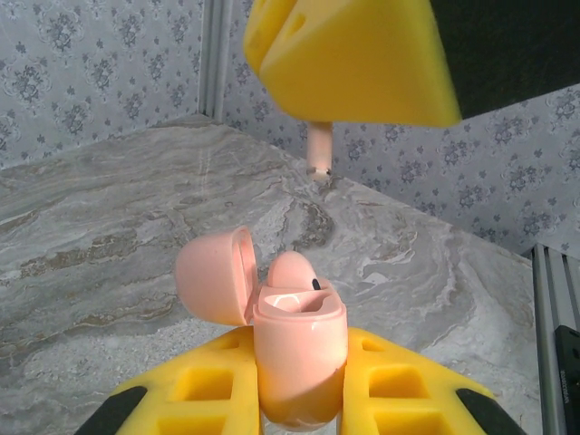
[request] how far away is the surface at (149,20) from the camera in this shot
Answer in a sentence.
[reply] It's about 620 mm away.
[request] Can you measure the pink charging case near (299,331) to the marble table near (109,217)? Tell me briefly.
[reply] 449 mm or so.
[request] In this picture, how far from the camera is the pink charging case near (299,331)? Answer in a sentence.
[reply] I'd say 65 mm.
